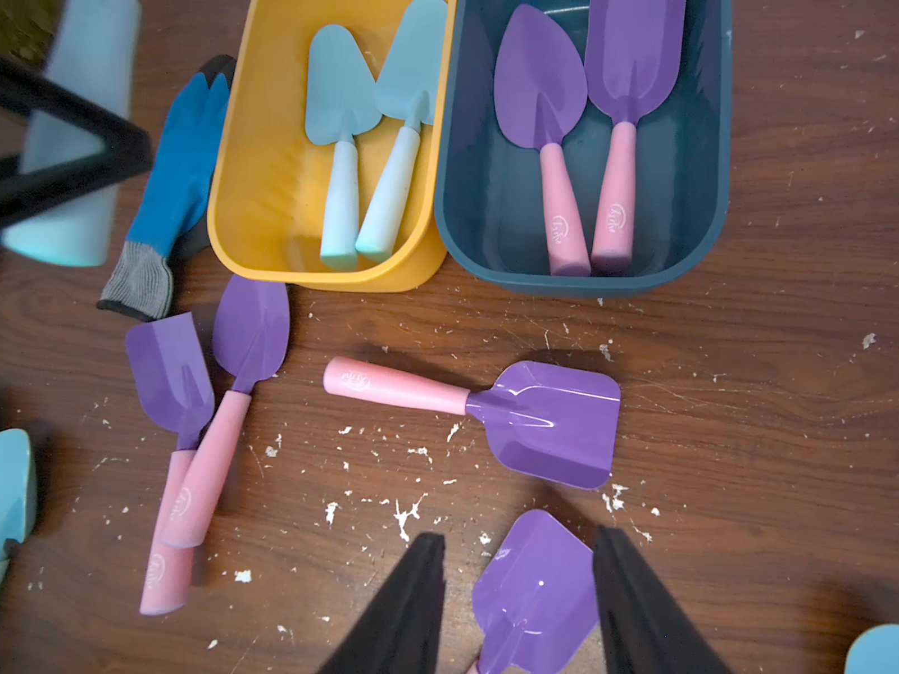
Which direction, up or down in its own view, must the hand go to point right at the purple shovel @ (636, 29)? Up, in the image.
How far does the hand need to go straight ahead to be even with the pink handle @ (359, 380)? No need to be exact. 16 centimetres in the pointing direction.
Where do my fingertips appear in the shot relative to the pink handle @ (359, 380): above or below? The fingertips appear below the pink handle @ (359, 380) in the shot.
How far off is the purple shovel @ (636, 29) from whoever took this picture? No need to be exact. It's roughly 28 centimetres from the lens.
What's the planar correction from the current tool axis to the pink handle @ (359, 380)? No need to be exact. You'd move 10 centimetres left and 6 centimetres down.
